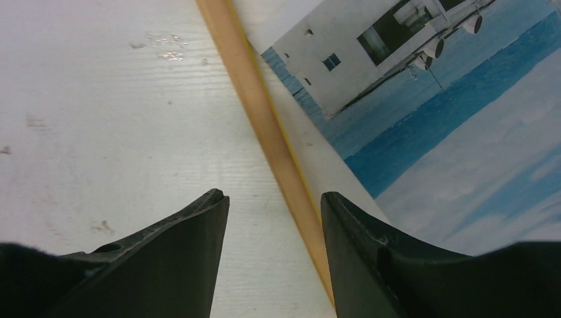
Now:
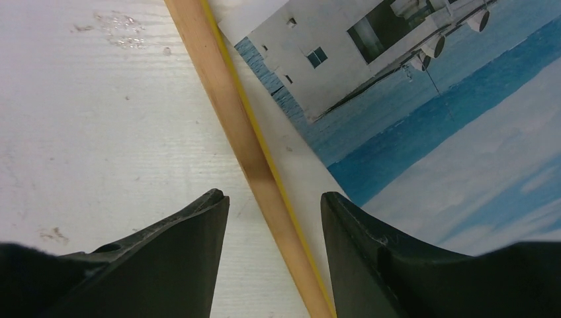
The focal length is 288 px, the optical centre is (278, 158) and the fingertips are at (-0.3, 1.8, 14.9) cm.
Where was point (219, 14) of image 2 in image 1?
[248, 29]
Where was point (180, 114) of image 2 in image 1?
[214, 115]
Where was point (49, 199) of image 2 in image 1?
[100, 194]
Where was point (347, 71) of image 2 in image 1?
[359, 73]
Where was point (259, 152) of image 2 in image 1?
[284, 147]
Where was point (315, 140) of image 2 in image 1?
[333, 135]
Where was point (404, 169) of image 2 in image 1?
[415, 160]
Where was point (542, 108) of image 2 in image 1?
[541, 100]
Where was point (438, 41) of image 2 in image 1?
[438, 43]
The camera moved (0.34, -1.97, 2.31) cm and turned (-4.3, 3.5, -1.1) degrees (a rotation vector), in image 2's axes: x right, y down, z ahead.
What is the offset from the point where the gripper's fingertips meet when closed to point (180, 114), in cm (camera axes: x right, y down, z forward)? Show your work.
Same point in image 1: (214, 115)
Lens distortion: small
Corrected for the turn = (214, 115) rotated by (4.3, -3.5, 1.1) degrees = (195, 90)
Parallax in y = 90 - 114 = -24 px
Pixels from centre = 90 - 158 = -68 px
Depth = (focal length * move down - pixels from centre * move ahead) / parallax = (288 * (-1.97) - (-68) * 2.31) / (-24) = (-567.36 - (-157.08)) / (-24) = -410.28 / (-24) = 17.1 cm
Right of the camera = (x - centre x) * depth / focal length = (180 - 278) * 17.1 / 288 = -5.8 cm
Down from the camera = (y - centre y) * depth / focal length = (114 - 158) * 17.1 / 288 = -2.6 cm
From the fingertips = (right, down, depth) - fingertips = (-5.8, -2.6, 17.1) - (-0.3, 1.8, 14.9) = (-5.5, -4.4, 2.2) cm
Between the fingers? no
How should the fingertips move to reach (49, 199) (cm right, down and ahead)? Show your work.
Same point in image 1: (100, 194)
Lens distortion: small
Corrected for the turn = (100, 194) rotated by (4.3, -3.5, 1.1) degrees = (75, 170)
Parallax in y = 170 - 199 = -29 px
Pixels from centre = 170 - 158 = 12 px
Depth = (focal length * move down - pixels from centre * move ahead) / parallax = (288 * (-1.97) - 12 * 2.31) / (-29) = (-567.36 - 27.72) / (-29) = -595.08 / (-29) = 20.5 cm
Right of the camera: about -16.6 cm
Down from the camera: about 3.0 cm
From the fingertips = (right, down, depth) - fingertips = (-16.6, 3.0, 20.5) - (-0.3, 1.8, 14.9) = (-16.3, 1.2, 5.6) cm
Between the fingers? no
